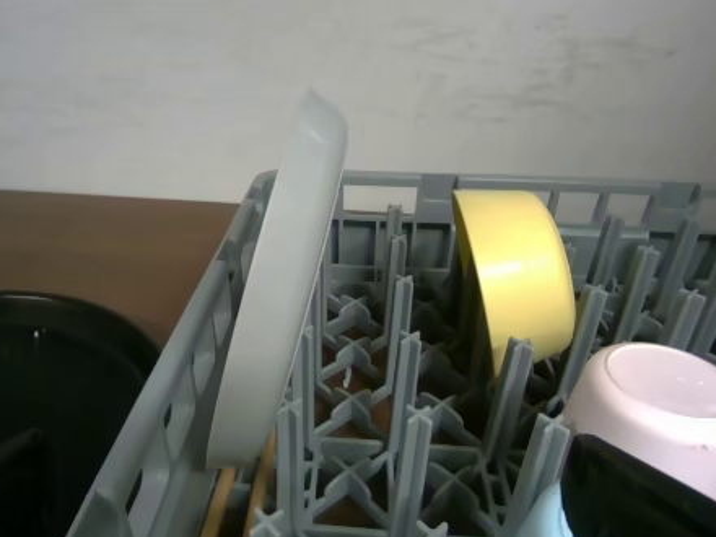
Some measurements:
Judging from the image, how far is the spot at pixel 168,445 from the spot at pixel 407,485?
a: 0.068 m b: 0.045 m c: 0.157 m d: 0.103 m
d
What's the distance from my viewpoint to the spot at pixel 407,485?
a: 0.229 m b: 0.381 m c: 0.633 m d: 1.052 m
a
How far back from the lens is the spot at pixel 43,506?
a: 0.154 m b: 0.085 m
b
Estimate how far from the lens the spot at pixel 519,199 is.
a: 0.323 m b: 0.695 m
a
